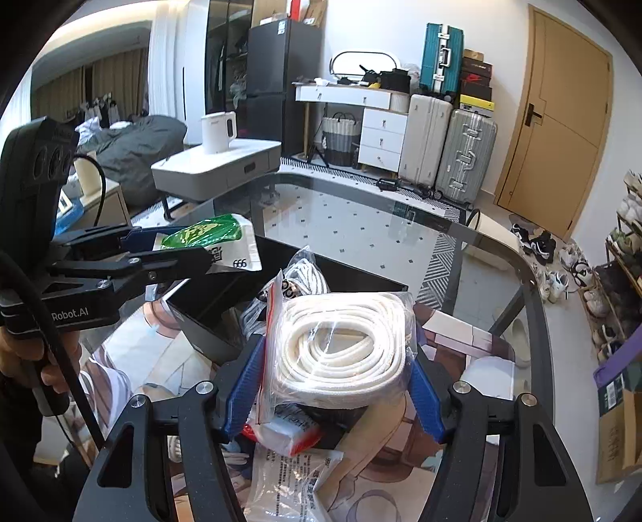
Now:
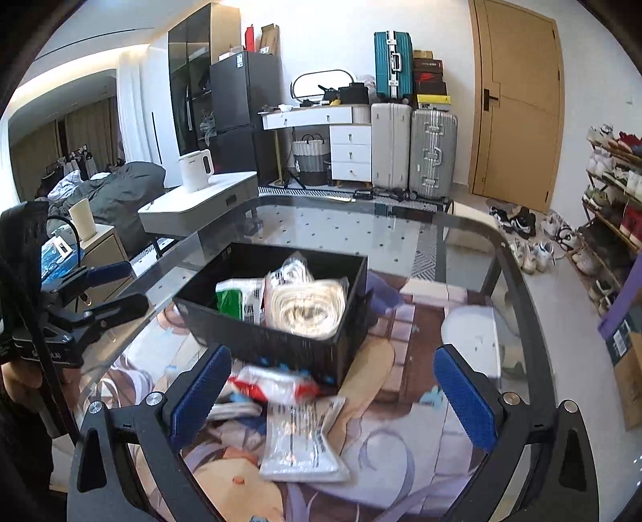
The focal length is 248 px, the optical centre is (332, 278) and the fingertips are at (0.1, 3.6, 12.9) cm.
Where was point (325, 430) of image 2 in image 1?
[316, 488]
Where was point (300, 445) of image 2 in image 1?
[287, 500]
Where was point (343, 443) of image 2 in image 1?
[333, 499]
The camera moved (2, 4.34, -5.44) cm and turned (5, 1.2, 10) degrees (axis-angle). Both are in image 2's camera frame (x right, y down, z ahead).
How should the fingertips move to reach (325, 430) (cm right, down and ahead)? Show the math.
In image 1: (316, 488)
Lens distortion: too large to triangulate
Depth ≈ 17.5 cm
Right of the camera ≈ -0.6 cm
Down from the camera ≈ 12.5 cm
From the fingertips = (right, down, depth) - fingertips = (-0.6, 12.5, 17.5) - (0.1, 3.6, 12.9) = (-0.7, 8.9, 4.6) cm
Between the fingers? no
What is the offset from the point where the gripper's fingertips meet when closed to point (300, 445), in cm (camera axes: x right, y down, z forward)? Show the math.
In image 1: (287, 500)
Lens distortion: too large to triangulate
Depth ≈ 16.4 cm
Right of the camera ≈ -2.6 cm
Down from the camera ≈ 13.5 cm
From the fingertips = (right, down, depth) - fingertips = (-2.6, 13.5, 16.4) - (0.1, 3.6, 12.9) = (-2.7, 9.9, 3.5) cm
Between the fingers? no
